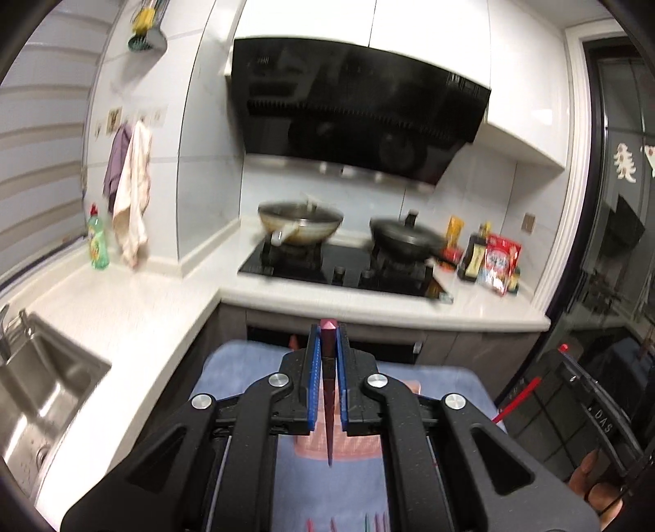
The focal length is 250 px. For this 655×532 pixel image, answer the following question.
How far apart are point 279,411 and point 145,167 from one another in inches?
30.17

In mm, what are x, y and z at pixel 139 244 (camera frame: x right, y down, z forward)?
(-548, -60, 581)

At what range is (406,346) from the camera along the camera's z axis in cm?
79.8

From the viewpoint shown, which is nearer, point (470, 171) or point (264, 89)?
point (264, 89)

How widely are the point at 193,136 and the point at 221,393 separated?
2.233ft

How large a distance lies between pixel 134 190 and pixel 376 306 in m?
0.800

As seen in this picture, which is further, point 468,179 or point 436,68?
point 468,179

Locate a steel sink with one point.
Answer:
[37,393]

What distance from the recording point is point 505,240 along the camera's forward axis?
3.076ft

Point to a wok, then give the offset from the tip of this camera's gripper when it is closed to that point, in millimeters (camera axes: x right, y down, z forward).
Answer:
(301,223), offset (-87, -172, 683)

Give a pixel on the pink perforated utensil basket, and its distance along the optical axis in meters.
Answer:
[356,444], 0.331 meters

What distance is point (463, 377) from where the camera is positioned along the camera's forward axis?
22.40 inches

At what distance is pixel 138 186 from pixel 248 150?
0.571m

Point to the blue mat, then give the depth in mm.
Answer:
(246, 364), 518 mm

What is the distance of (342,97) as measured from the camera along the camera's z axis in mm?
701

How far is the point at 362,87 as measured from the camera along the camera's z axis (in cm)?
66.8

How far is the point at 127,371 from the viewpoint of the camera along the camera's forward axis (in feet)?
1.106

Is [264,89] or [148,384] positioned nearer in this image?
[148,384]

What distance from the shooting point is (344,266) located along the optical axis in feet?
3.221

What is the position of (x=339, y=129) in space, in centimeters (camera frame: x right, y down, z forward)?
(4.5, -54.1, 90.3)

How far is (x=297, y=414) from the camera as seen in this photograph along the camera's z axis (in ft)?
0.214

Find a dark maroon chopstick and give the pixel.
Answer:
[328,413]

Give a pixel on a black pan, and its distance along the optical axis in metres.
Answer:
(403,237), 0.846 metres
